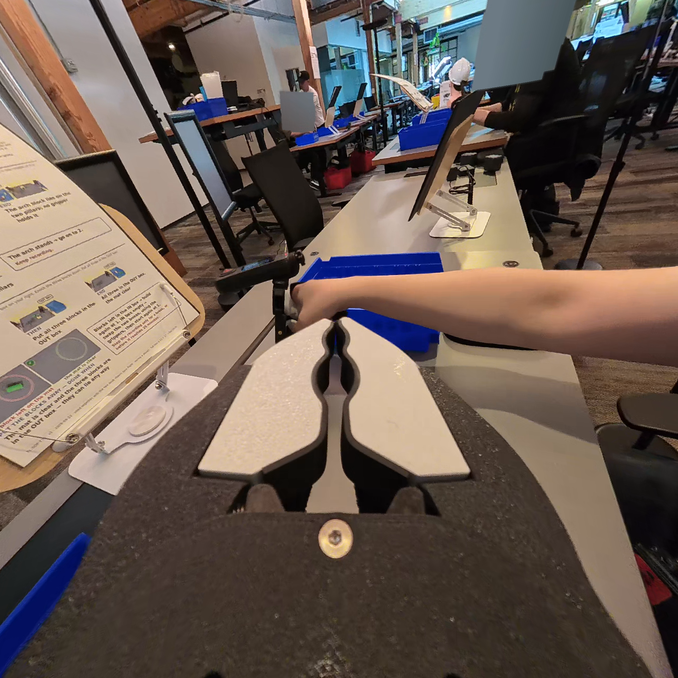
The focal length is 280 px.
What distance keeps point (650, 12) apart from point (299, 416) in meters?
6.782

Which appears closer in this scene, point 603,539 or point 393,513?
point 393,513

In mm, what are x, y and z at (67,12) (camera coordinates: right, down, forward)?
(-3339, -4027, 3505)

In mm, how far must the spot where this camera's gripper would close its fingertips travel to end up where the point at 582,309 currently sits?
328

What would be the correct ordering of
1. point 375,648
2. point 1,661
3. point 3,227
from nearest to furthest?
1. point 375,648
2. point 1,661
3. point 3,227

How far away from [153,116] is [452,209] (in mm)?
1701

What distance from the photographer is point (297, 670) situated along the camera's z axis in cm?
3.7

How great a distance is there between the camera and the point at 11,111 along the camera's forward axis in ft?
9.997

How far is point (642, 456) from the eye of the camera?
0.449 metres

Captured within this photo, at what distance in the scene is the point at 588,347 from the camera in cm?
33.1

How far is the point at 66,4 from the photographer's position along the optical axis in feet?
11.411

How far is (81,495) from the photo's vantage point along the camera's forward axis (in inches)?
16.94

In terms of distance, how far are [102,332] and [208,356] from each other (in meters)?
0.262

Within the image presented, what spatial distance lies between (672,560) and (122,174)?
140.6cm

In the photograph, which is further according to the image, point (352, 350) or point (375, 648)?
point (352, 350)

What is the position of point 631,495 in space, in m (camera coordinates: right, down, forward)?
(0.421, 0.225, 0.410)

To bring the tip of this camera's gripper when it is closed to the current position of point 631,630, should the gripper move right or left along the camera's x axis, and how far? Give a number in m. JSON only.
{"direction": "right", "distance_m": 0.245}

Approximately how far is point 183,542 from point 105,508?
0.518 meters

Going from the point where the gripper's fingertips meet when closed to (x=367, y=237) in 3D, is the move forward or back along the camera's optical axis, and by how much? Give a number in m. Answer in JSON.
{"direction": "forward", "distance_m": 0.941}

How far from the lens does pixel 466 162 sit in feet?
4.966

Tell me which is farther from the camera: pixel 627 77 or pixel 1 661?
pixel 627 77

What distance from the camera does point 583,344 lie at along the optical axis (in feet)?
1.084

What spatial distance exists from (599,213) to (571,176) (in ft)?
1.150

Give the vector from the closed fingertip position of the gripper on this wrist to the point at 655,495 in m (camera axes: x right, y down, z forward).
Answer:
(0.445, 0.228, 0.255)

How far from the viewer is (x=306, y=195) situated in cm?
162.6

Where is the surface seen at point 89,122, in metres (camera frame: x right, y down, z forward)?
(-1.936, -1.679, 2.207)

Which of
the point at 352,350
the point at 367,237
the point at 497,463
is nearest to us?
the point at 497,463
